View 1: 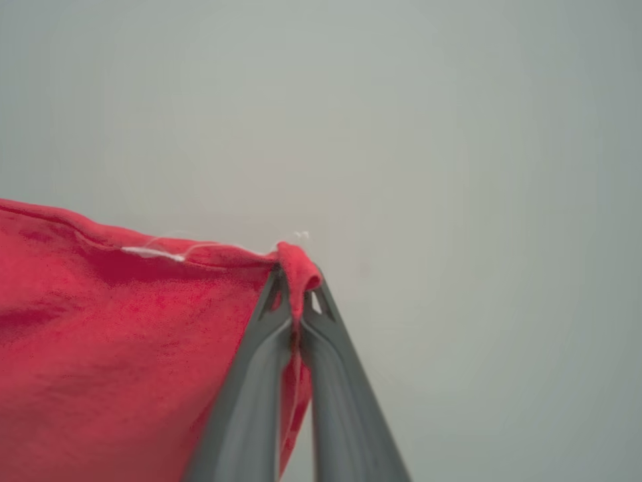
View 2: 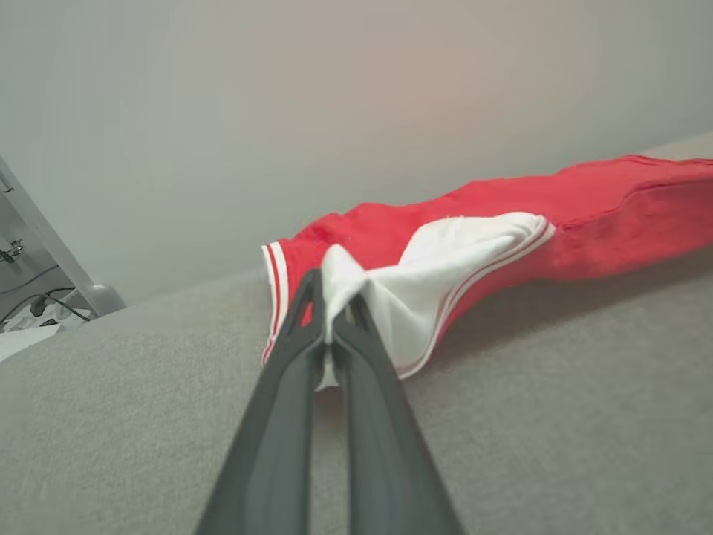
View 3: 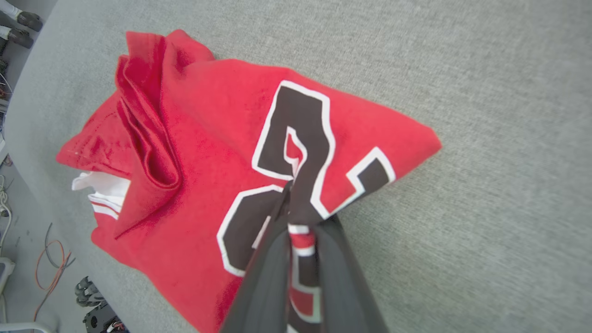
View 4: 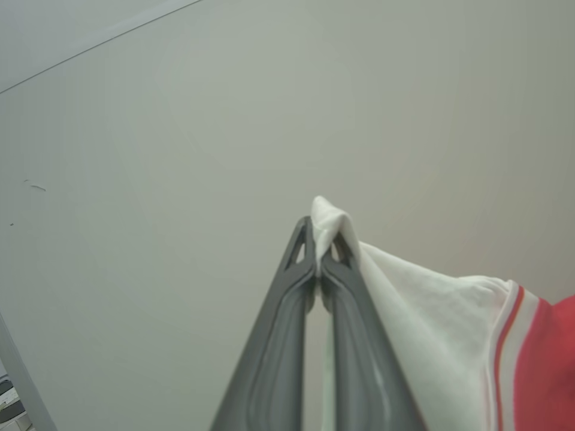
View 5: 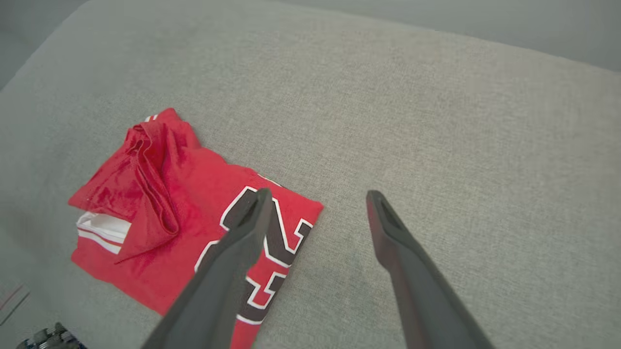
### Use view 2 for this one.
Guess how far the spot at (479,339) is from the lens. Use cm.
~24.8cm

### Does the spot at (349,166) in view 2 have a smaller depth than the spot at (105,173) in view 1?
no

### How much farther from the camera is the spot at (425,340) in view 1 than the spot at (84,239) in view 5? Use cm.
15.4cm

